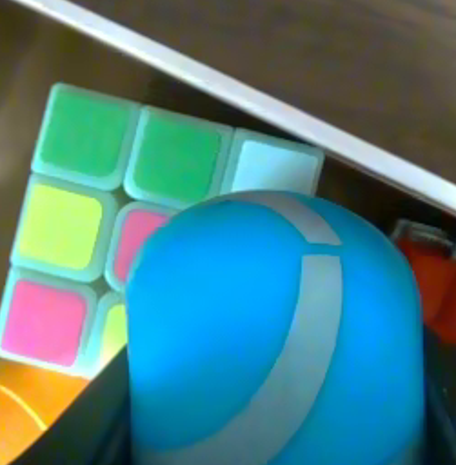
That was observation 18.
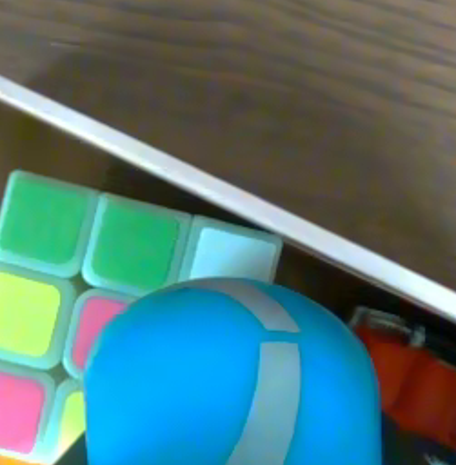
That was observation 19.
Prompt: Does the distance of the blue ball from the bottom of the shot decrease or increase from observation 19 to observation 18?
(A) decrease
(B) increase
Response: (B)

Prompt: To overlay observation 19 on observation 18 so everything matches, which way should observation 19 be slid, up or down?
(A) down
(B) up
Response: (B)

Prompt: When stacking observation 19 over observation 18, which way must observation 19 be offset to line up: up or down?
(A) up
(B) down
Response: (A)

